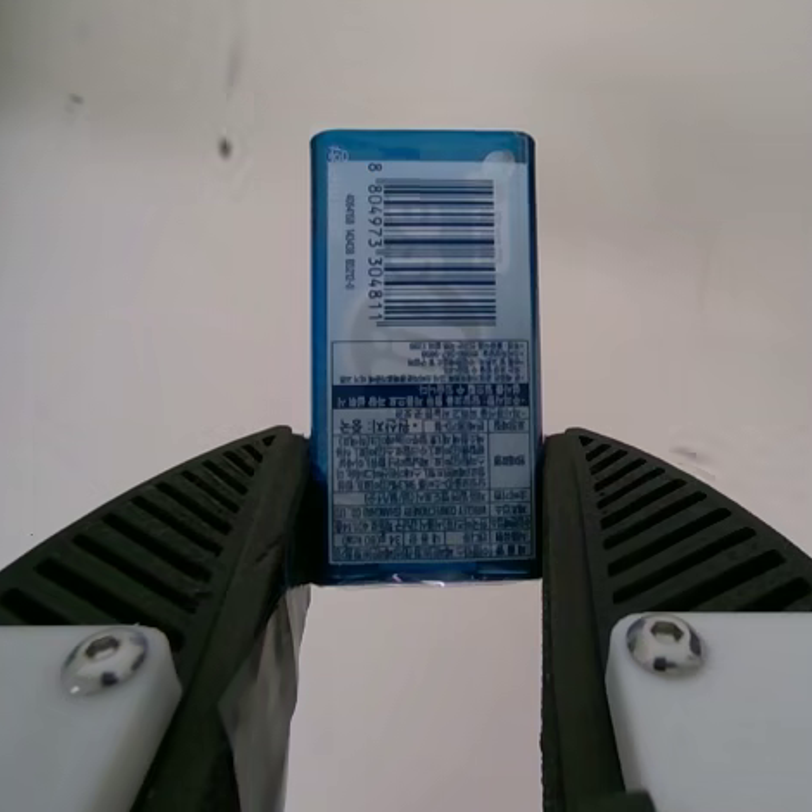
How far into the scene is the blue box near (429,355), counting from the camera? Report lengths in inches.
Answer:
About 5 inches.
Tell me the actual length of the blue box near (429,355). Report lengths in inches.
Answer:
About 3 inches.
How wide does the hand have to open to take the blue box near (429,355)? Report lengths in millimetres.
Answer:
About 39 millimetres.
